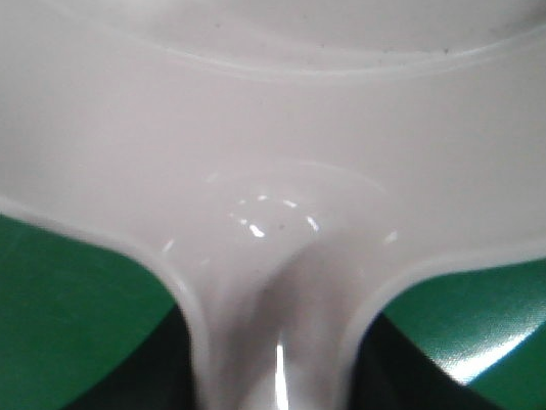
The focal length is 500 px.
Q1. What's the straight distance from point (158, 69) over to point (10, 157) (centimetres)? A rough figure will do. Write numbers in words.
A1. four centimetres

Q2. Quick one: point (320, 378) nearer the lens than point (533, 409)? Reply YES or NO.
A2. YES

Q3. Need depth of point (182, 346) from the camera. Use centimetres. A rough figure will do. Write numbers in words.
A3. nine centimetres

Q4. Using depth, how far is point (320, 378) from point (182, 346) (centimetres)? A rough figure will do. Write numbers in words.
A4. three centimetres

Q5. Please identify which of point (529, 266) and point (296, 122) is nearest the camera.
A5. point (296, 122)

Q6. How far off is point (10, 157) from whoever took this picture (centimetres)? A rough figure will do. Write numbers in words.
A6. eleven centimetres

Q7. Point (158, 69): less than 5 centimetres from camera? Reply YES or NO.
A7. NO

